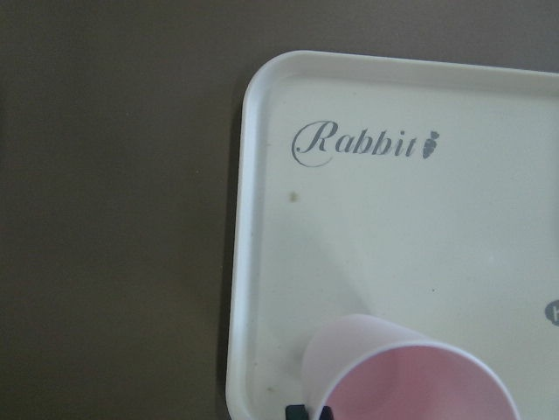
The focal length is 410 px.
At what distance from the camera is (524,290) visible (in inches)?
9.59

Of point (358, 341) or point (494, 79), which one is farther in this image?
point (494, 79)

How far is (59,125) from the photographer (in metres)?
0.224

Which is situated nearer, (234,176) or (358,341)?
(358,341)

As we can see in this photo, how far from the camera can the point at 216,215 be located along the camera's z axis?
0.755 ft

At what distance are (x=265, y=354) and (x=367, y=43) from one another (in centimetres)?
19.0

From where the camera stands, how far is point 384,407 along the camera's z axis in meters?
0.227

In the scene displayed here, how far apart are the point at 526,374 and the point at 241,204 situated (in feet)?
0.650

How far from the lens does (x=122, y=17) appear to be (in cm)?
22.8

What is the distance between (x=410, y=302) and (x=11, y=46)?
26.7 cm

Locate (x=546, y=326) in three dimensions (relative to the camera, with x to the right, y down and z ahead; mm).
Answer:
(161, 69, 244)

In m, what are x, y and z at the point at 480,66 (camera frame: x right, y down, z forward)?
(0.118, -0.086, 0.239)

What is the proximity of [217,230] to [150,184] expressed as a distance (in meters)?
0.046

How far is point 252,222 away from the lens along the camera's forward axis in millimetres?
230

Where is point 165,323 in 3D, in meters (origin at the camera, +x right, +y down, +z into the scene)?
(-0.064, 0.062, 0.227)

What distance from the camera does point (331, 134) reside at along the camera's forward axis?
0.773ft

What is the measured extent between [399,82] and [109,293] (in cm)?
20.5

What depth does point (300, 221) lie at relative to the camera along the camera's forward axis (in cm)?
23.3

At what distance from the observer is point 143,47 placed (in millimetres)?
229

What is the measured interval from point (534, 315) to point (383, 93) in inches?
6.34
